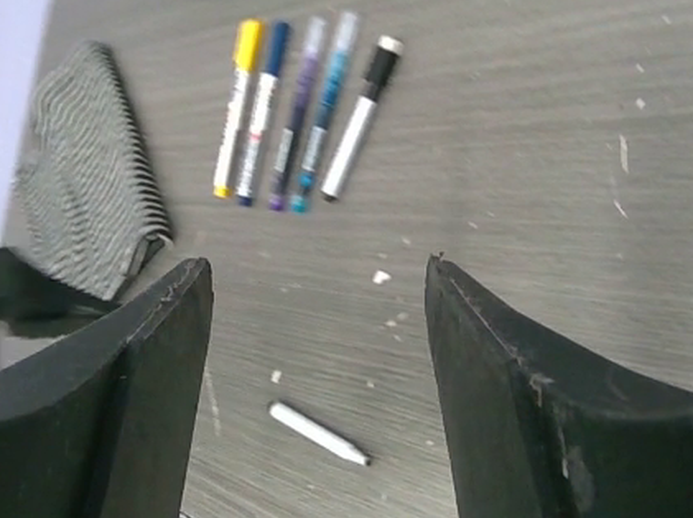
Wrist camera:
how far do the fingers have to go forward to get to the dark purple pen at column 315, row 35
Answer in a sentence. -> The approach-axis offset between the TCP and the dark purple pen at column 315, row 35 is 29.8 cm.
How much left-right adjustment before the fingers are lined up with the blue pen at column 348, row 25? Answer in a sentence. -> Taken left-right from the claw, the blue pen at column 348, row 25 is located 2.0 cm to the right.
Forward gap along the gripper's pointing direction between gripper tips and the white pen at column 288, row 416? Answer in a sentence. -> Along the gripper's pointing direction, the white pen at column 288, row 416 lies ahead of the fingertips by 7.0 cm.
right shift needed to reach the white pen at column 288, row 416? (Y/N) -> N
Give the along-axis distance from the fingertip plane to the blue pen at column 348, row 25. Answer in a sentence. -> In the pointing direction, the distance still to close between the jaws and the blue pen at column 348, row 25 is 28.7 cm.
